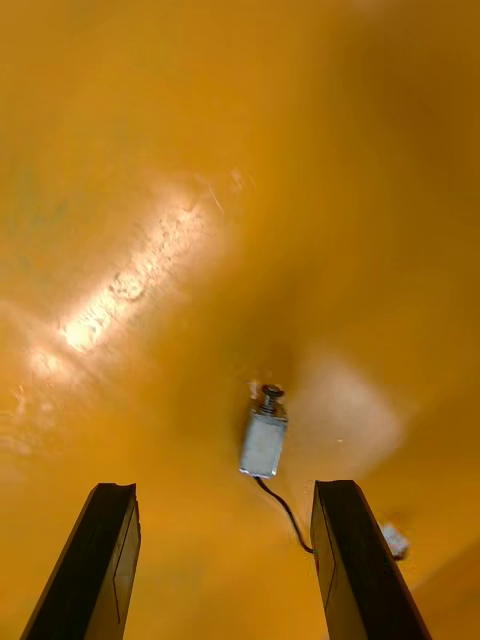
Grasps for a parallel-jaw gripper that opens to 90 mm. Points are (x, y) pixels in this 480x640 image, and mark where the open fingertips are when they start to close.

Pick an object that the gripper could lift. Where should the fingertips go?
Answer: [[209, 419], [316, 434]]

